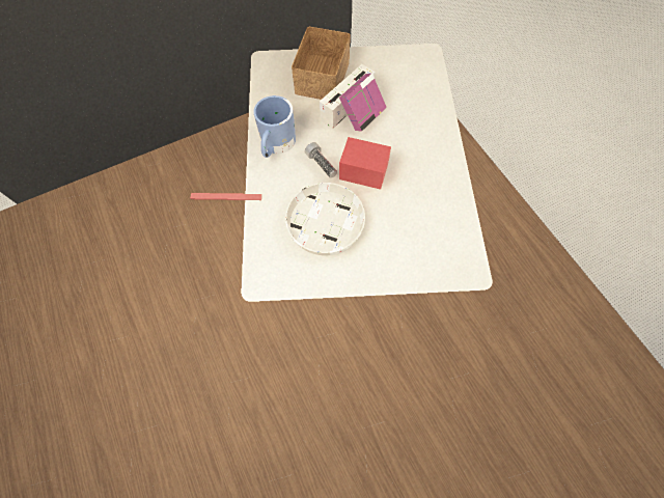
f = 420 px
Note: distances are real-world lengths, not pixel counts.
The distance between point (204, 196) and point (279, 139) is 7.2 inches.
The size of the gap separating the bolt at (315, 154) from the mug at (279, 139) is 1.3 inches.
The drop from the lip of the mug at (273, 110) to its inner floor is 3.2 inches.
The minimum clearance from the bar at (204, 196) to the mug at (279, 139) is 2.8 inches.
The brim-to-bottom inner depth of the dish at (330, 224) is 0.8 inches.
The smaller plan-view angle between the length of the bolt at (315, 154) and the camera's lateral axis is 54°.
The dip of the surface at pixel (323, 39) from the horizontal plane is 90°.
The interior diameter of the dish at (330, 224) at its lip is 5.6 inches.
